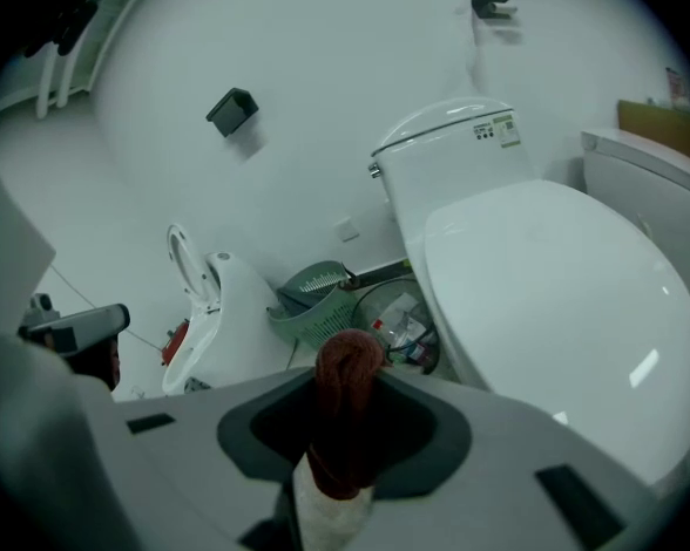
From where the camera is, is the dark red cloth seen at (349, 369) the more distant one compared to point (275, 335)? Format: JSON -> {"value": false}
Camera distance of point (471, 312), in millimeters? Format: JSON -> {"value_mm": 152}
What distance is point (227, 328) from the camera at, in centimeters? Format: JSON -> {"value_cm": 55.9}
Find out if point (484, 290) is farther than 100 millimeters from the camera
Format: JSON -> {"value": true}
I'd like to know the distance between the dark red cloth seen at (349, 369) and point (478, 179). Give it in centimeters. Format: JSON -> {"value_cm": 47.6}
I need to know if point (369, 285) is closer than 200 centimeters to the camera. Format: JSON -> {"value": true}
